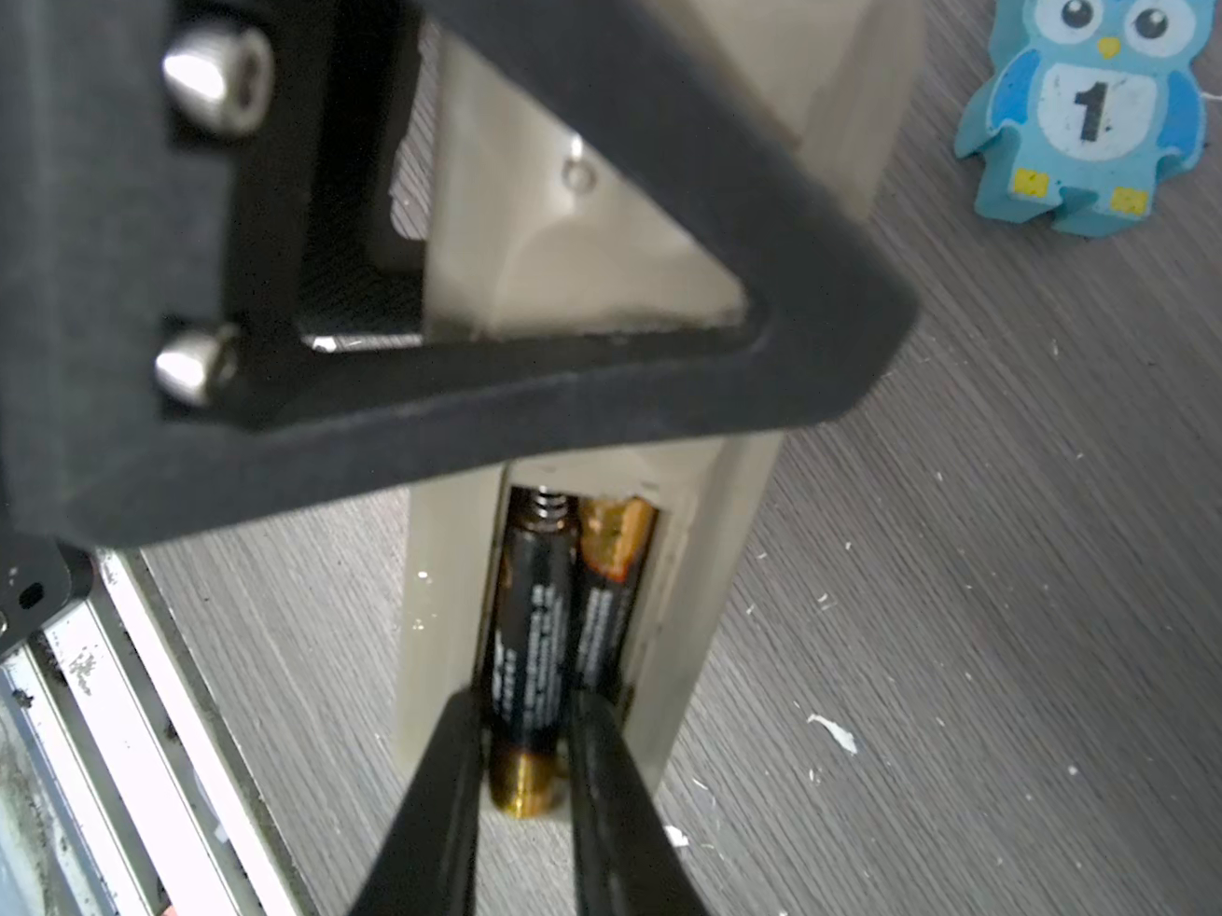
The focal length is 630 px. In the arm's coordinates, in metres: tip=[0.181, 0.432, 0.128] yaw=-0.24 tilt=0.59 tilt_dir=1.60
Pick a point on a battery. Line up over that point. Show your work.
Battery: pixel (528, 651)
Spot straight below the gripper: (520, 723)
Error right in the image ≈ 0.002 m
Error up in the image ≈ 0.012 m
Image right, in the arm's axes = (cos(yaw), sin(yaw)) = (cos(-0.24), sin(-0.24)) = (0.971, -0.238)
Image up, in the arm's axes = (-sin(yaw), cos(yaw)) = (0.238, 0.971)
Move = error right × image right + error up × image up = 0.002 × (0.971, -0.238) + 0.012 × (0.238, 0.971) = (0.005, 0.011) m
Goal = tip + move = (0.181, 0.432) + (0.005, 0.011) = (0.186, 0.443) m
Length of the move = √(0.005² + 0.011²) = 0.012 m
Already lined up (within 0.02 m)? 0.012 < 0.02, so yes
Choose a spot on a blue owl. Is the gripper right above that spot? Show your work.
Blue owl: pixel (1082, 122)
Spot straight below the gripper: (520, 723)
Error right in the image ≈ 0.144 m
Error up in the image ≈ 0.120 m
Image right, in the arm's axes = (cos(yaw), sin(yaw)) = (cos(-0.24), sin(-0.24)) = (0.971, -0.238)
Image up, in the arm's axes = (-sin(yaw), cos(yaw)) = (0.238, 0.971)
Move = error right × image right + error up × image up = 0.144 × (0.971, -0.238) + 0.120 × (0.238, 0.971) = (0.168, 0.082) m
Goal = tip + move = (0.181, 0.432) + (0.168, 0.082) = (0.349, 0.514) m
Length of the move = √(0.168² + 0.082²) = 0.187 m
Lined up (within 0.02 m)? 0.187 ≥ 0.02, so no
